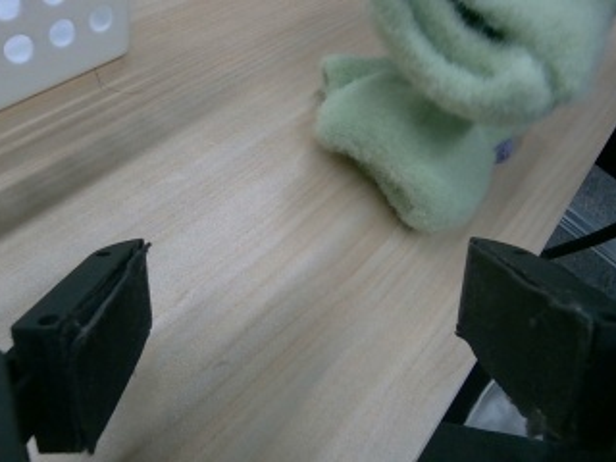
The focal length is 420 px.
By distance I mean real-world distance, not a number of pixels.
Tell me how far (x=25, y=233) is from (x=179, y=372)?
6.2 centimetres

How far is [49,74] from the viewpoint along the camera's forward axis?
0.446ft

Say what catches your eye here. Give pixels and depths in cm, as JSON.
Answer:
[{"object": "cloth", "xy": [432, 145], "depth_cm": 15.2}]

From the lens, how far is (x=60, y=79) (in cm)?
14.2

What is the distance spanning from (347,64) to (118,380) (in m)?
0.158

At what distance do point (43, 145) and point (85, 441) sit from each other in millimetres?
108

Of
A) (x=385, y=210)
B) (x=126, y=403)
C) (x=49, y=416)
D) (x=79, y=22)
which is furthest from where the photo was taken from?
(x=385, y=210)

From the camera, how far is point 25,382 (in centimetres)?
5.6

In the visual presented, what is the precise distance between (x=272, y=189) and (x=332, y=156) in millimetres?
32

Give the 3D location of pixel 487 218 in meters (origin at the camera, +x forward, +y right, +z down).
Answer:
(0.180, 0.074, -0.005)

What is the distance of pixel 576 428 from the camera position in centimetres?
6.7

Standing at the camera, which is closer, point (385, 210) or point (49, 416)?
point (49, 416)

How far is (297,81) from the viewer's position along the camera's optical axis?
187mm

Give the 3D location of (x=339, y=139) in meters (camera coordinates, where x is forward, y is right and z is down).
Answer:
(0.160, 0.012, -0.035)

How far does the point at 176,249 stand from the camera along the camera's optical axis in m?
0.129

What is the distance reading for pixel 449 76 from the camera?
0.125 m

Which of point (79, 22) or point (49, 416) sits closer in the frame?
point (49, 416)

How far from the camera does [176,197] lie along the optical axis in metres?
0.139
